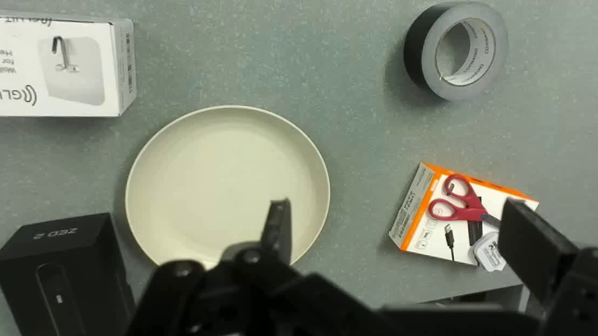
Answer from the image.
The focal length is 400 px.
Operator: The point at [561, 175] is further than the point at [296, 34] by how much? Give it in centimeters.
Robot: 16.3
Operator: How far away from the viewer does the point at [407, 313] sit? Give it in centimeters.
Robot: 9.5
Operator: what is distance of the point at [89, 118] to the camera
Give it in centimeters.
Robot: 47.2
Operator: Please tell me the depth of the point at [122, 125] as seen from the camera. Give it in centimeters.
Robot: 48.2
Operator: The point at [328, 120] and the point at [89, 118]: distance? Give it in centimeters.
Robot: 28.8
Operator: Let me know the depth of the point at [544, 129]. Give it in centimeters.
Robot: 59.9
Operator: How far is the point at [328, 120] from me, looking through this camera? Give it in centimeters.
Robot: 52.7
